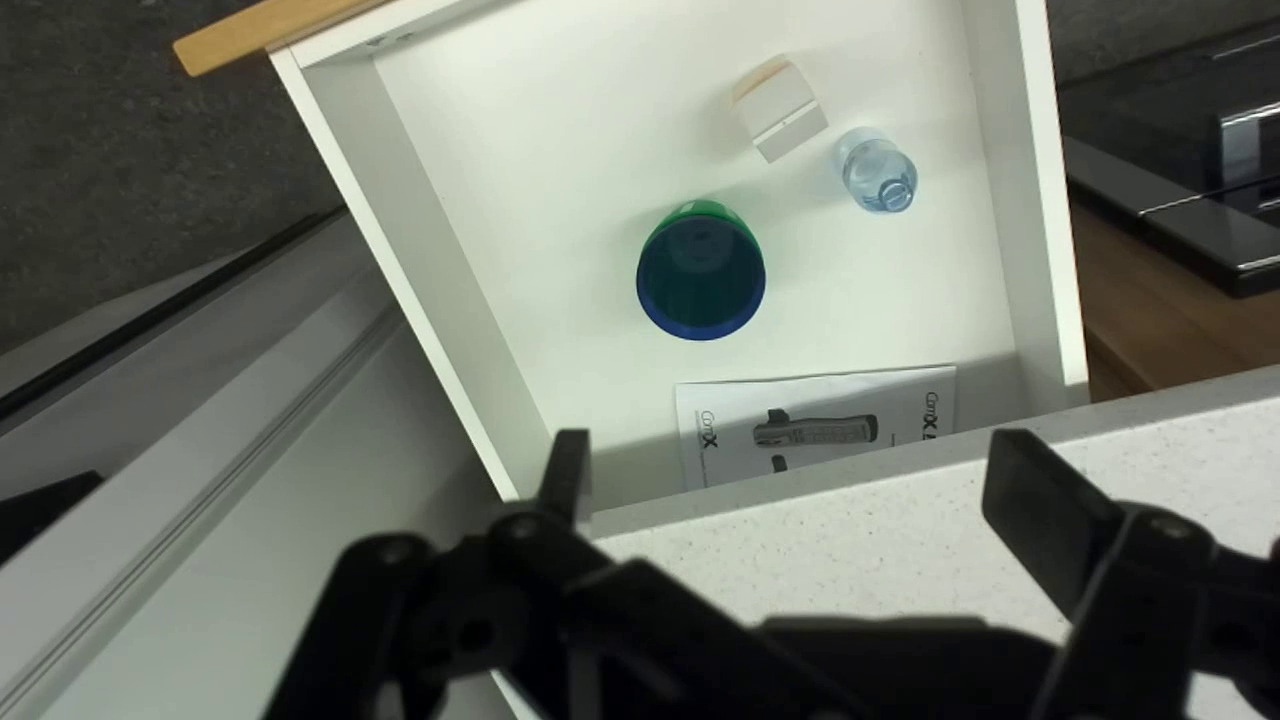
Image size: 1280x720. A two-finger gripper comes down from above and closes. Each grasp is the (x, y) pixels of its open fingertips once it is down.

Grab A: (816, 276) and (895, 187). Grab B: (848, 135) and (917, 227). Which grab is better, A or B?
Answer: B

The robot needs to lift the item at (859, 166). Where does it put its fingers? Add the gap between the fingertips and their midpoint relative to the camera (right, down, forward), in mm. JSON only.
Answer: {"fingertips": [[852, 141], [913, 221]], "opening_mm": 59, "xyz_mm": [136, -101, 411]}

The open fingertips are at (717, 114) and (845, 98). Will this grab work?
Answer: Yes

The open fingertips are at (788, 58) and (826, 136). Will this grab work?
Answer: Yes

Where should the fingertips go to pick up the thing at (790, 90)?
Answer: [[734, 142], [830, 80]]

